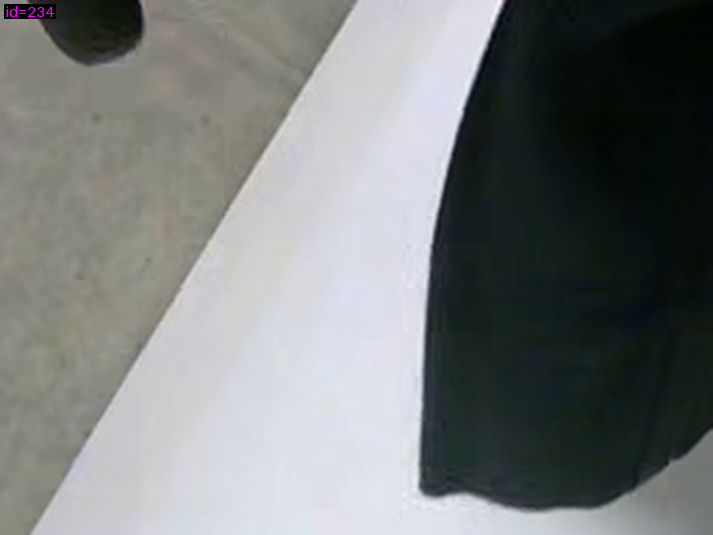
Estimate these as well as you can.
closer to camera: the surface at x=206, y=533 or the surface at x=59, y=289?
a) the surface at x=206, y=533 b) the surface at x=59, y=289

a

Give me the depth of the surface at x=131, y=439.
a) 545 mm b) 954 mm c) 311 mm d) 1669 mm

a

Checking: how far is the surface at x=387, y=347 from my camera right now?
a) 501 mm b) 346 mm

b

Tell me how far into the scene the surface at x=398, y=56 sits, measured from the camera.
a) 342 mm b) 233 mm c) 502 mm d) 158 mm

c

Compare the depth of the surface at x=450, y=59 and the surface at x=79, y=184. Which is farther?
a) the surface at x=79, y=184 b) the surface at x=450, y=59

a

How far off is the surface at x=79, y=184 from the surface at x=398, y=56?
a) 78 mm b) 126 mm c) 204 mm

c

